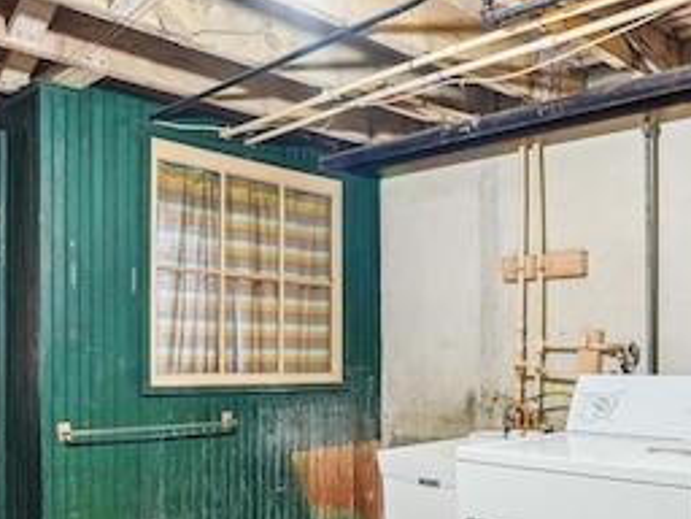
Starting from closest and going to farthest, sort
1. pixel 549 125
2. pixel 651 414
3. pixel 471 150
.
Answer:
pixel 651 414 → pixel 549 125 → pixel 471 150

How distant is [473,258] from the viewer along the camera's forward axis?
11.6 feet

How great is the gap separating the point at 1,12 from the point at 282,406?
5.91 ft

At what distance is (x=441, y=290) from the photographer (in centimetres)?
368

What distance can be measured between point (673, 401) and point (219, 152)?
7.00ft

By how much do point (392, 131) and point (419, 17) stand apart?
1.32 metres

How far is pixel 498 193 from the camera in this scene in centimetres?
347

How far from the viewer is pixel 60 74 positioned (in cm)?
310

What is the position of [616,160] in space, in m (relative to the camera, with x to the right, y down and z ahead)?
(1.08, -0.38, 3.02)

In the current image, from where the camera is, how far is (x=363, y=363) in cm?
391

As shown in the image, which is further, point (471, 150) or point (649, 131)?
point (471, 150)

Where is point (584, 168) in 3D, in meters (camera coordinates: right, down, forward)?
(0.98, -0.36, 3.13)

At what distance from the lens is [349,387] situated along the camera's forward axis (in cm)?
384

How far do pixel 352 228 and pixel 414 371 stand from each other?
0.77 metres

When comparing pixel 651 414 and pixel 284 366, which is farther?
pixel 284 366

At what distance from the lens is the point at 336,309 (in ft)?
12.6

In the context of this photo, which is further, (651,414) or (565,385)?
(565,385)

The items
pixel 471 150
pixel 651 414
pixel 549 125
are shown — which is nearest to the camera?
pixel 651 414

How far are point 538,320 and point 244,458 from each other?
1.42m

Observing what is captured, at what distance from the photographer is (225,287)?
138 inches

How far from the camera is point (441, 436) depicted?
3.60 meters

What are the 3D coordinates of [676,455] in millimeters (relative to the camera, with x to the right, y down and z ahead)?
(917, 539, 1998)

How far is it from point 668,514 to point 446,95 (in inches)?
88.5
